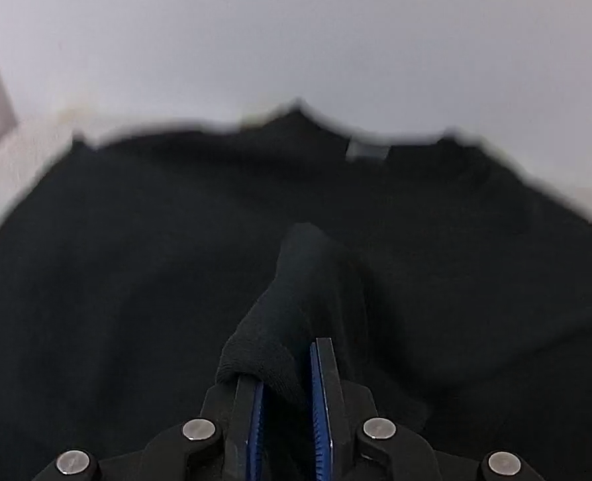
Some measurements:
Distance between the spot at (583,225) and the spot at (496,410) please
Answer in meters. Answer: about 0.215 meters
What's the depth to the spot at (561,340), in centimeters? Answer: about 21.1 centimeters
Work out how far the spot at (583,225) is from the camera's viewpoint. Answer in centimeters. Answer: about 29.8 centimeters
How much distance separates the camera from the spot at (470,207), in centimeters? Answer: about 30.7 centimeters
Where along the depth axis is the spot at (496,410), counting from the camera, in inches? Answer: about 7.2 inches
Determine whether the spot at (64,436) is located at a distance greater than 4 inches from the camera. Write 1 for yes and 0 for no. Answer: 1
